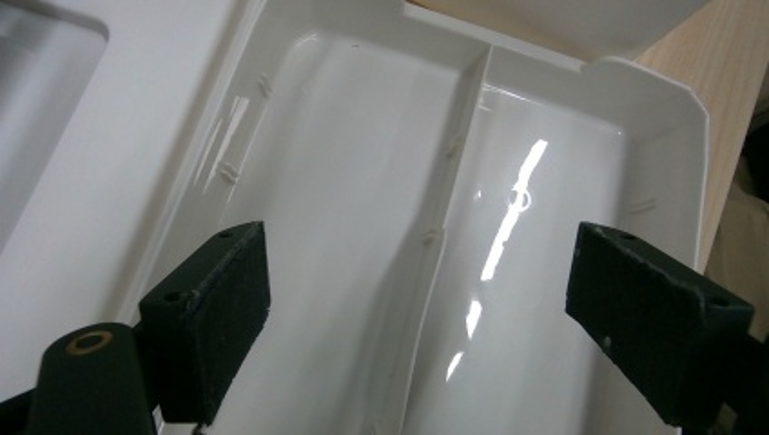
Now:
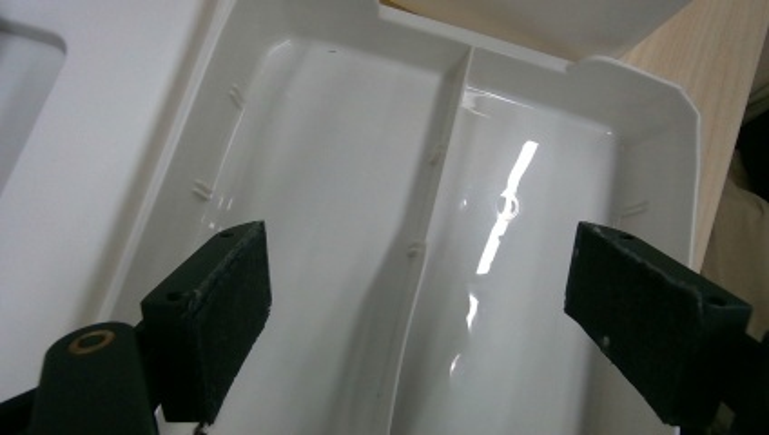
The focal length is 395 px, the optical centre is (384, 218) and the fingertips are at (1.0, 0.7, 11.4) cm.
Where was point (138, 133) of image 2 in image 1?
[173, 117]
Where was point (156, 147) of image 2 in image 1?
[190, 130]
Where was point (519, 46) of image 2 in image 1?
[536, 46]
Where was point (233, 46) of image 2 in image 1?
[264, 37]
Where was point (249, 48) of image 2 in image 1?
[278, 40]
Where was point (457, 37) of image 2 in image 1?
[478, 35]
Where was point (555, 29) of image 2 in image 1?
[572, 30]
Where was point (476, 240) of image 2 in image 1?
[488, 230]
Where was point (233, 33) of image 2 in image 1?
[265, 25]
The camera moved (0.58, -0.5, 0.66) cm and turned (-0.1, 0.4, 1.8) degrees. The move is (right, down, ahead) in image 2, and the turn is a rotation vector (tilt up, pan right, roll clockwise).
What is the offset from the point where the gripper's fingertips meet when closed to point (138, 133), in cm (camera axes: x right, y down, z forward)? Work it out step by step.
In image 1: (173, 117)
Lens distortion: small
With the camera's turn undone = (173, 117) rotated by (0.1, -0.4, -1.8) degrees = (166, 123)
Parallax in x = 166 - 138 = 28 px
Pixels from centre = 166 - 384 = -218 px
Depth = (focal length × move right - pixels from centre × move ahead) / parallax = (395 × 0.58 - (-218) × 0.66) / 28 = (229.1 - (-143.88)) / 28 = 372.98 / 28 = 13.3 cm
Right of the camera = (x - centre x) × depth / focal length = (138 - 384) × 13.3 / 395 = -8.3 cm
Down from the camera = (y - centre y) × depth / focal length = (133 - 218) × 13.3 / 395 = -2.9 cm
Offset = (right, down, depth) - fingertips = (-8.3, -2.9, 13.3) - (1.0, 0.7, 11.4) = (-9.3, -3.6, 1.9) cm
Between the fingers? no
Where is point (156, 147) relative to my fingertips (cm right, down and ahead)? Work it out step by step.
In image 1: (190, 130)
Lens distortion: small
With the camera's turn undone = (190, 130) rotated by (0.1, -0.4, -1.8) degrees = (184, 135)
Parallax in x = 184 - 156 = 28 px
Pixels from centre = 184 - 384 = -200 px
Depth = (focal length × move right - pixels from centre × move ahead) / parallax = (395 × 0.58 - (-200) × 0.66) / 28 = (229.1 - (-132)) / 28 = 361.1 / 28 = 12.9 cm
Right of the camera = (x - centre x) × depth / focal length = (156 - 384) × 12.9 / 395 = -7.4 cm
Down from the camera = (y - centre y) × depth / focal length = (147 - 218) × 12.9 / 395 = -2.3 cm
Offset = (right, down, depth) - fingertips = (-7.4, -2.3, 12.9) - (1.0, 0.7, 11.4) = (-8.4, -3.0, 1.5) cm
Between the fingers? no
